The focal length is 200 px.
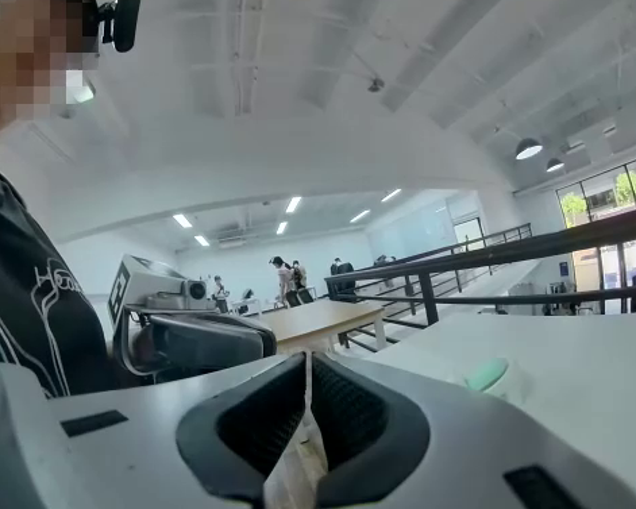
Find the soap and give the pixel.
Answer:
(488, 374)

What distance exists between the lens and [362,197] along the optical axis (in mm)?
5654

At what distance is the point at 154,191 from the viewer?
220.6 centimetres

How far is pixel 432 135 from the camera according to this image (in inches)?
153.34

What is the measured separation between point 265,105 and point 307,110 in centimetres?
68.8

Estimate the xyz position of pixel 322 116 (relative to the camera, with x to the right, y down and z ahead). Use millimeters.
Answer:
(80, -2294, 3019)

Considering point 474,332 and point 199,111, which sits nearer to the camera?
point 474,332

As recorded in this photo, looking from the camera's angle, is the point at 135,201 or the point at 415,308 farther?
the point at 415,308

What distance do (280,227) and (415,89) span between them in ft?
14.466

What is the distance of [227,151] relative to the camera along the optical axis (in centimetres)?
253.7

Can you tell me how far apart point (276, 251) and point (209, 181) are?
3.286 m

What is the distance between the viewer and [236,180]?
257.7 cm

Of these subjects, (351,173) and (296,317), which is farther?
(351,173)

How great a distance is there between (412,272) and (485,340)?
2.647ft

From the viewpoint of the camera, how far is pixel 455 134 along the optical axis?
4.194 m

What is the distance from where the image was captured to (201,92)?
202.1cm

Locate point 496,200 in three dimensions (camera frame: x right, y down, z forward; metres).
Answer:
(5.303, -1.597, 4.873)

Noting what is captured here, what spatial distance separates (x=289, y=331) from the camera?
141.1 centimetres
